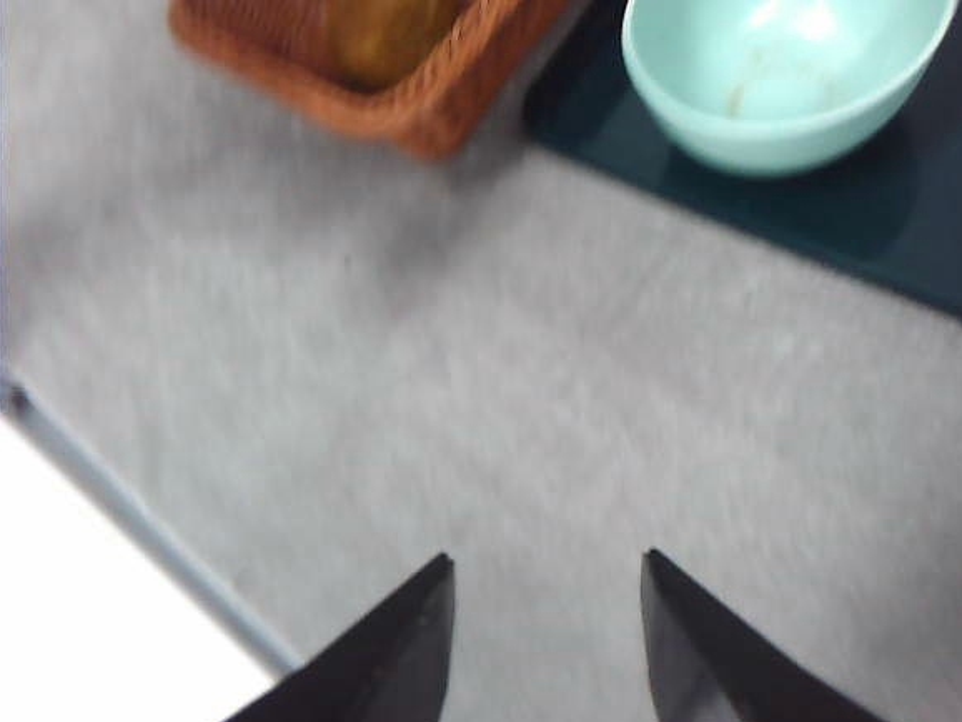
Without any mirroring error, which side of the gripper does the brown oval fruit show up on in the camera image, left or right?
Left.
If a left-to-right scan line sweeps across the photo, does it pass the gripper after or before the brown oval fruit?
After.
